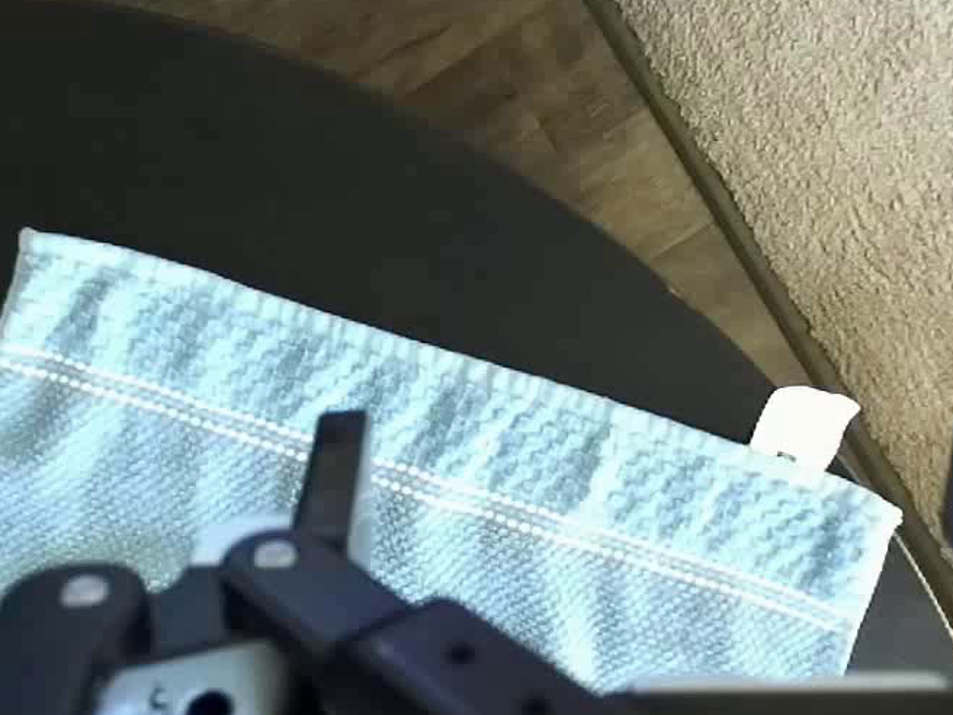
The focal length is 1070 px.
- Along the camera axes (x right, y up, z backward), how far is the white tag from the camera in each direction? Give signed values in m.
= (0.146, -0.032, -0.465)
